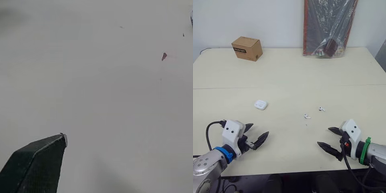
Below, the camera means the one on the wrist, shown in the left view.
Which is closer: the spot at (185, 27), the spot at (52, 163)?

The spot at (52, 163) is in front.

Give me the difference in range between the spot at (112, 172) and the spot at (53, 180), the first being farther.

That's about 3.7 cm.

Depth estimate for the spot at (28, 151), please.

Roughly 8.0 cm.

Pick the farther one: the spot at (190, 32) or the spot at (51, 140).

The spot at (190, 32), it's more distant.

